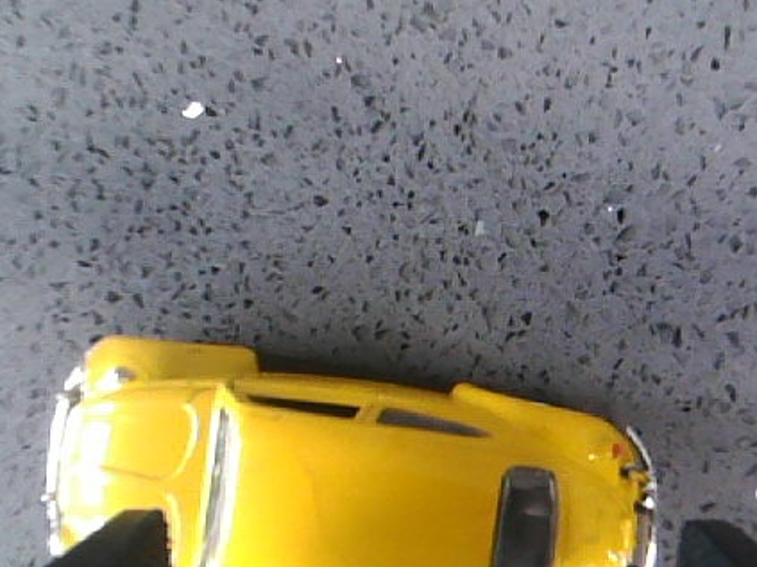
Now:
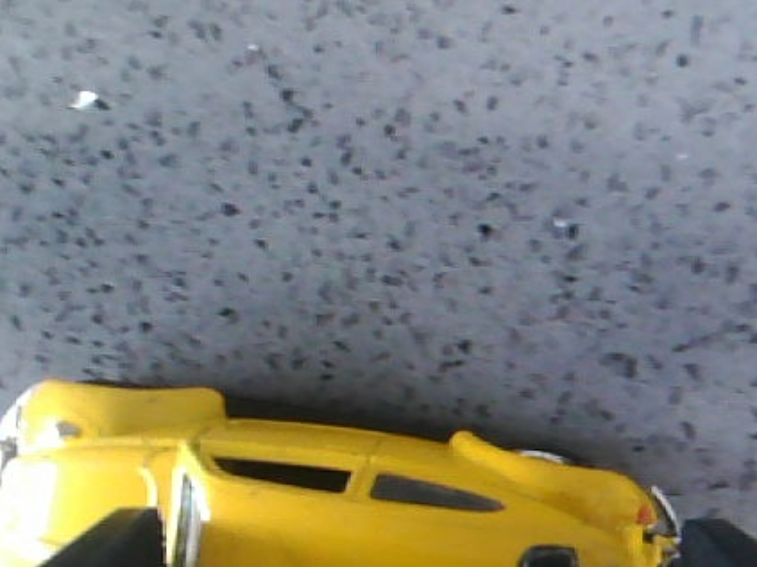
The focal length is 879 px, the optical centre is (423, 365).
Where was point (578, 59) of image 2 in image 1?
[623, 65]
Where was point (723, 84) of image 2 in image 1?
[753, 84]
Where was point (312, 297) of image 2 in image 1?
[391, 276]
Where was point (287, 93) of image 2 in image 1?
[369, 99]
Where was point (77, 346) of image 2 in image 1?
[189, 320]
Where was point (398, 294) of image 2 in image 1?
[466, 272]
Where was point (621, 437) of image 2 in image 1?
[670, 399]
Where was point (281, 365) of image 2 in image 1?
[364, 336]
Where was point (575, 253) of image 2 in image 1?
[624, 234]
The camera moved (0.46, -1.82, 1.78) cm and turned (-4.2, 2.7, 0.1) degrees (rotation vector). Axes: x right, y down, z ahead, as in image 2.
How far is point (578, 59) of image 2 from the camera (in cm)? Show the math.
Match in image 1: (623, 65)
Lens distortion: small
With the camera's turn undone = (623, 65) rotated by (4.2, -2.7, -0.1) degrees = (584, -6)
Shift in y = -6 - 59 = -65 px
Pixels from centre = -6 - 365 = -371 px
Depth = (focal length * move down - pixels from centre * move ahead) / shift = (879 * (-1.82) - (-371) * 1.78) / (-65) = (-1599.78 - (-660.38)) / (-65) = -939.4 / (-65) = 14.5 cm
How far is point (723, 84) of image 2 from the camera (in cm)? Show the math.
Match in image 1: (753, 84)
Lens distortion: small
With the camera's turn undone = (753, 84) rotated by (4.2, -2.7, -0.1) degrees = (714, 16)
Shift in y = 16 - 84 = -68 px
Pixels from centre = 16 - 365 = -349 px
Depth = (focal length * move down - pixels from centre * move ahead) / shift = (879 * (-1.82) - (-349) * 1.78) / (-68) = (-1599.78 - (-621.22)) / (-68) = -978.56 / (-68) = 14.4 cm
